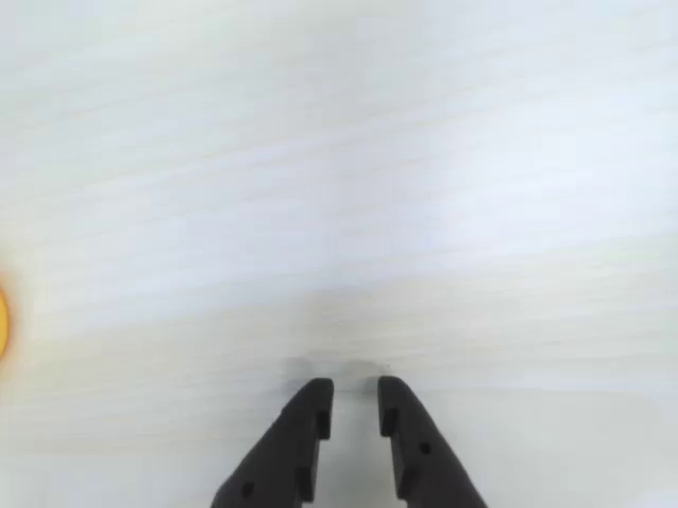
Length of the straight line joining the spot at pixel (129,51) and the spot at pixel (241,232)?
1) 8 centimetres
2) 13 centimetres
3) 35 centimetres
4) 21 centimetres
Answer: 1)
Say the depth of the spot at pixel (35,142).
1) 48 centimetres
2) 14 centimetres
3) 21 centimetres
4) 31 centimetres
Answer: 2)
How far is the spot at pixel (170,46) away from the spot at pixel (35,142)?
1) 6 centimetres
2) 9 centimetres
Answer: 1)
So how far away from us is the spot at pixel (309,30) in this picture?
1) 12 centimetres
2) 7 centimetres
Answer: 1)
